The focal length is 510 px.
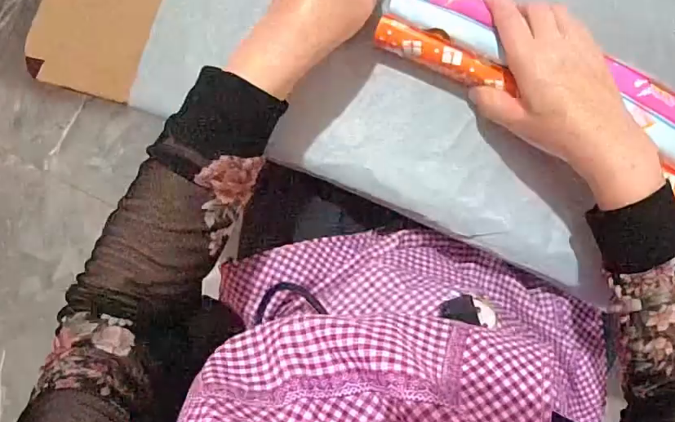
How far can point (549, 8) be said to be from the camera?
318mm

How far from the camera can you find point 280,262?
1.349ft

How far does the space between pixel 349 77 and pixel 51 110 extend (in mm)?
821

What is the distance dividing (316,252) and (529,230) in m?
0.173

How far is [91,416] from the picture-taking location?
0.213 meters

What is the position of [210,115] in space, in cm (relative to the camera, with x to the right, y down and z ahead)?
(-8.3, -6.4, 32.0)

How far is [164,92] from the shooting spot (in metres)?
0.393

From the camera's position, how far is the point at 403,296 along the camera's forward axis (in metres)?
0.364

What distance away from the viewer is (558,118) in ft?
0.965

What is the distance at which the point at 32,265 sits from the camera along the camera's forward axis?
35.83 inches

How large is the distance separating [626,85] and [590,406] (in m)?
0.277

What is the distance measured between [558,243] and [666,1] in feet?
0.824

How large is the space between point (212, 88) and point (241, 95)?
0.82 inches

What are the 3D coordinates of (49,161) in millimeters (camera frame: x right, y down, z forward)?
(-586, -121, 906)

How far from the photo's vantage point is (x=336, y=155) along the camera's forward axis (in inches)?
15.14

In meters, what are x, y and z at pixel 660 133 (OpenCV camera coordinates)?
(0.245, -0.070, 0.329)

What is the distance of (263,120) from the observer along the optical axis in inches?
13.40
